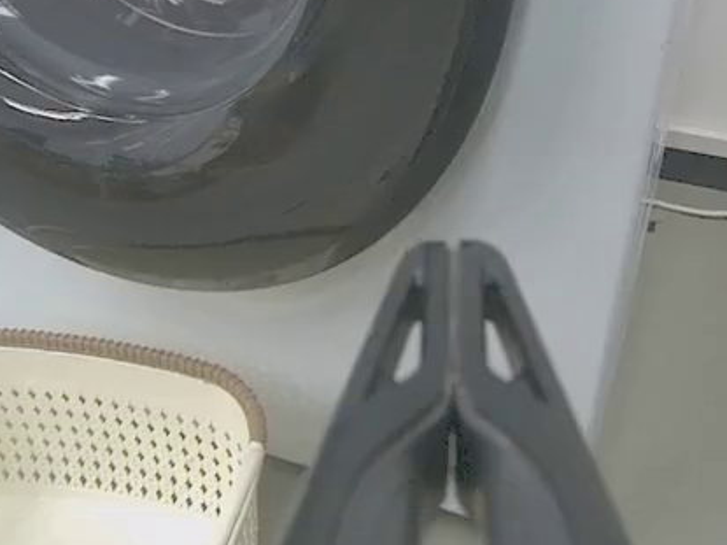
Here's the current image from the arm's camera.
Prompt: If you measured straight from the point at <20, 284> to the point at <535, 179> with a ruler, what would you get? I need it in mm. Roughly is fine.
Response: ~431 millimetres

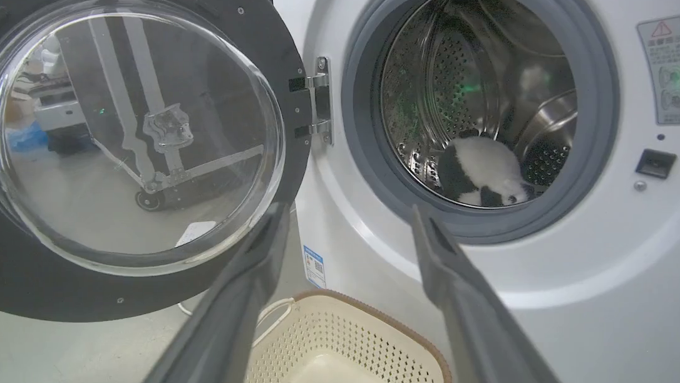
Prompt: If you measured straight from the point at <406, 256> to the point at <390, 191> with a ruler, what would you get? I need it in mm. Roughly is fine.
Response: ~112 millimetres

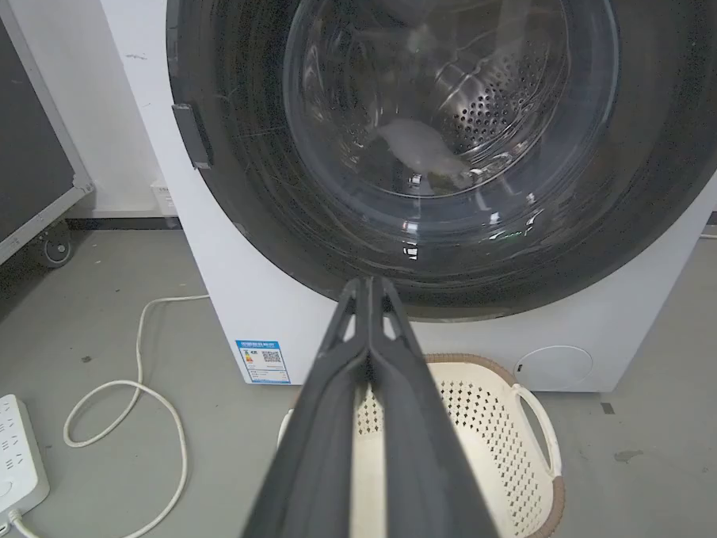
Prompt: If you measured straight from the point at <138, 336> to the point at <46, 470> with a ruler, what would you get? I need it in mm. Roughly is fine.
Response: ~285 millimetres

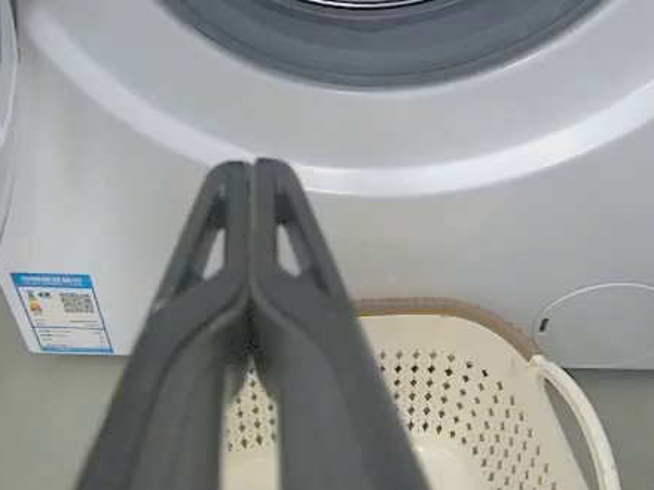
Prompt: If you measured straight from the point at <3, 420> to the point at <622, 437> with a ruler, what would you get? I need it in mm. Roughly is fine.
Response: ~542 millimetres

